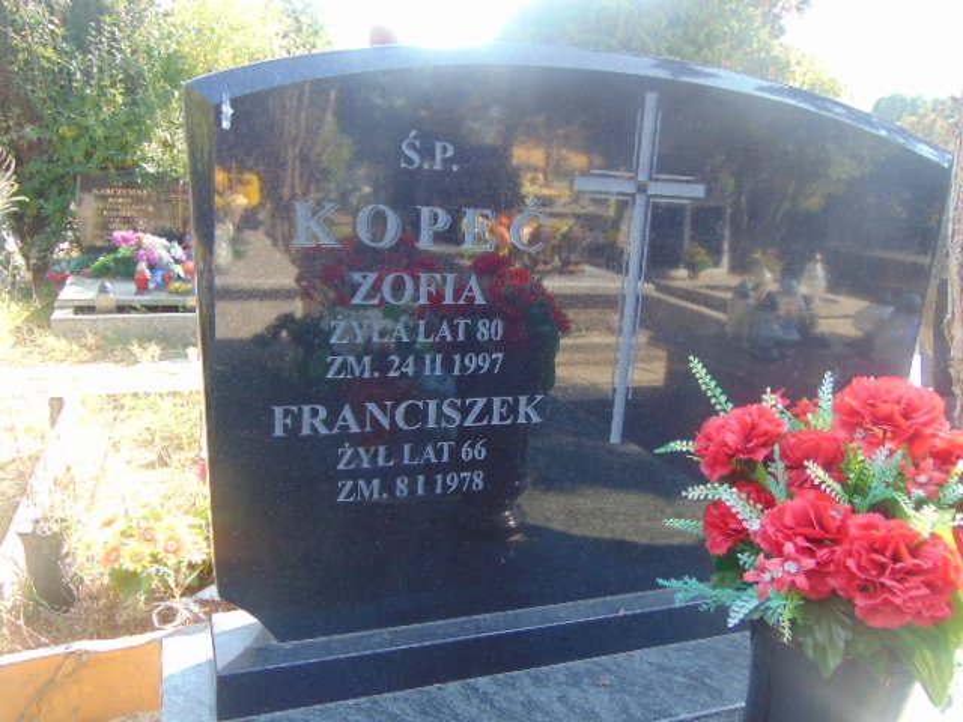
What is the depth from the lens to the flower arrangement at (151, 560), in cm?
147.0
